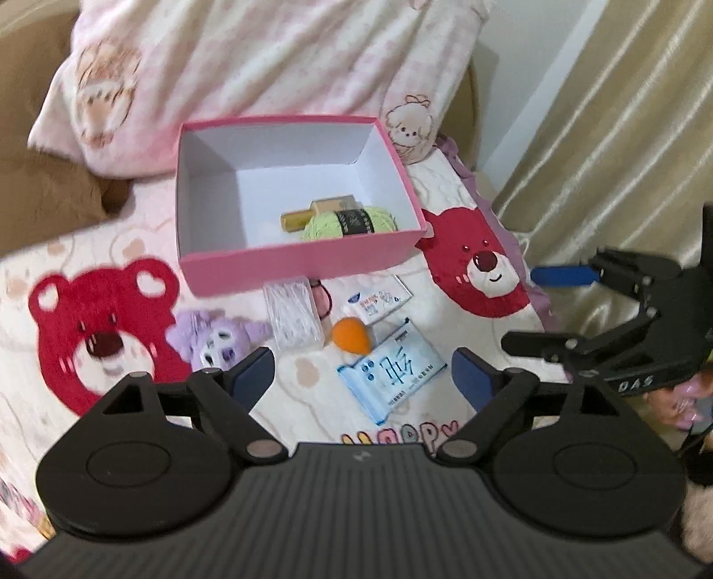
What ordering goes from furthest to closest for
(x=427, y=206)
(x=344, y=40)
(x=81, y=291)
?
(x=427, y=206) → (x=344, y=40) → (x=81, y=291)

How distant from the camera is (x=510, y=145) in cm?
95.7

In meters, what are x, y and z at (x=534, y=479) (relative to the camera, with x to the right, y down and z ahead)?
(0.032, 0.038, 0.047)

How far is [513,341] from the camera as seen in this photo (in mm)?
194

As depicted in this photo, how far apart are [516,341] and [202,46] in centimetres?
44.9

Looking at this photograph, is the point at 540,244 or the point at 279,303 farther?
the point at 540,244

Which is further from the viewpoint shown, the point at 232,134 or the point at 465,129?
the point at 465,129

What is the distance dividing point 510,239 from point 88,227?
2.289 feet

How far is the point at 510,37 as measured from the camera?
0.62m

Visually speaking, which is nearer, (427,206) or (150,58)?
(150,58)

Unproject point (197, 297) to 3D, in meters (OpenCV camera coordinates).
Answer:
(-0.198, 0.028, 0.373)

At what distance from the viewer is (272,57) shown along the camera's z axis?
358 mm

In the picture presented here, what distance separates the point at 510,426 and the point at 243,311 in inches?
14.52

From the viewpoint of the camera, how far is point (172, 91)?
0.32m

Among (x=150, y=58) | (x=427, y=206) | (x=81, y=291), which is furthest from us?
(x=427, y=206)

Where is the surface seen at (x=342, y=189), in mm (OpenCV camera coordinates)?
(-28, -135, 512)

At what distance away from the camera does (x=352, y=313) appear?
42.1 cm

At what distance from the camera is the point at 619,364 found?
0.423 ft

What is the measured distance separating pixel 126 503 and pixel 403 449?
0.06 metres

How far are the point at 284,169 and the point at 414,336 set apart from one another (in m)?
0.32

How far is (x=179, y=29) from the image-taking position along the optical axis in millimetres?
265

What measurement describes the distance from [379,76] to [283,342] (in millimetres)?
394

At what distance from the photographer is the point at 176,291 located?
37.3 centimetres
